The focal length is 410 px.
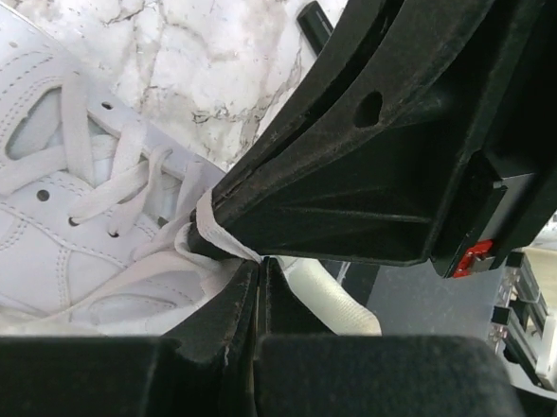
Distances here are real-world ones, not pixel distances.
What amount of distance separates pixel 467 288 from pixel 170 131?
1.740 ft

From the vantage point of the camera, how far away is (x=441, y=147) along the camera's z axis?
108mm

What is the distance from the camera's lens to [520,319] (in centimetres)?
77.2

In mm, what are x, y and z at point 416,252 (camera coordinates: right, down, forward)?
(46, 15, 136)

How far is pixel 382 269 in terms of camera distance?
0.430m

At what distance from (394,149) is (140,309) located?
121 millimetres

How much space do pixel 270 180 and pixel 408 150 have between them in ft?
0.134

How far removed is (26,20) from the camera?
0.492ft

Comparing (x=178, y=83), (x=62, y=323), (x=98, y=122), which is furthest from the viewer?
(x=178, y=83)

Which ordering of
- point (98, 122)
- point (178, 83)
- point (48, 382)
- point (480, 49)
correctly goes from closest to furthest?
point (48, 382) → point (480, 49) → point (98, 122) → point (178, 83)

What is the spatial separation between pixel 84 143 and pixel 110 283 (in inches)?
2.04

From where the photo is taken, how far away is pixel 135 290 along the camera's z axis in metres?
0.161

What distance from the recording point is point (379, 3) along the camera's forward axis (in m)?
0.098

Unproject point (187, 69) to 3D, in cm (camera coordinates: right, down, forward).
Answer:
(-5.7, -8.7, 25.6)

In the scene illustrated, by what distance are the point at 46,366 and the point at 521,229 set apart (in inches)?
4.69

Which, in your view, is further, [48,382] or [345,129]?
[345,129]

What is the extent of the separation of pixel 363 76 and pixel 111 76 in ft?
0.558

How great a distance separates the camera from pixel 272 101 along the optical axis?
12.14 inches

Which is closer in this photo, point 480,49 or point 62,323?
point 480,49

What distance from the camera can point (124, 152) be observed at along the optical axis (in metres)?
0.144

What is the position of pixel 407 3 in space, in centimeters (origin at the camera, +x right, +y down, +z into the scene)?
(2.7, -4.4, 8.7)

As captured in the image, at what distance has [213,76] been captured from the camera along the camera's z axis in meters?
0.270

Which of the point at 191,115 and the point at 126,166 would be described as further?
the point at 191,115
